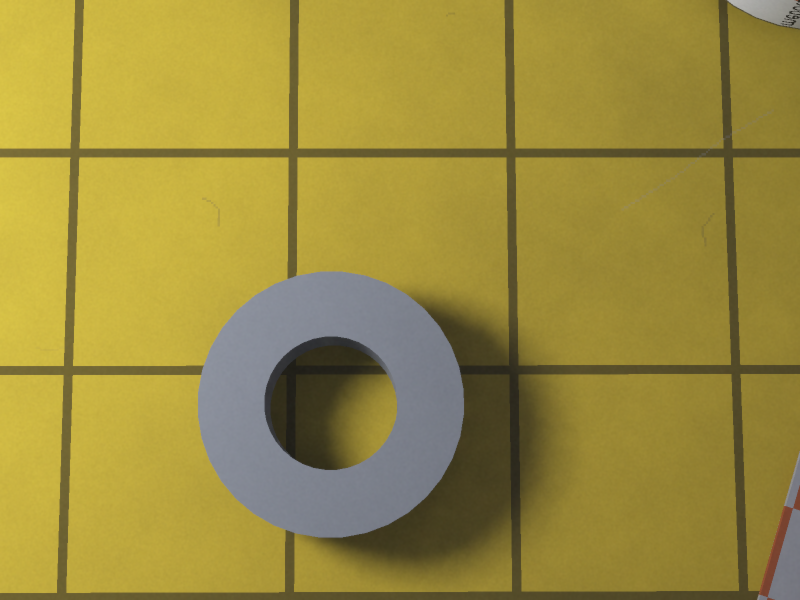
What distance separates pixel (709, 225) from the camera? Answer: 14.9 inches
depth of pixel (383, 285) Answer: 14.0 inches
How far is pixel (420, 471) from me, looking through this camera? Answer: 13.7 inches
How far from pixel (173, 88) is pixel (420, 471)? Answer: 4.7 inches
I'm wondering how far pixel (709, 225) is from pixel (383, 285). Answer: 3.5 inches
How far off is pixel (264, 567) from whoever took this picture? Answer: 14.3 inches
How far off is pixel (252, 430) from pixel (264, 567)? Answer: 1.5 inches
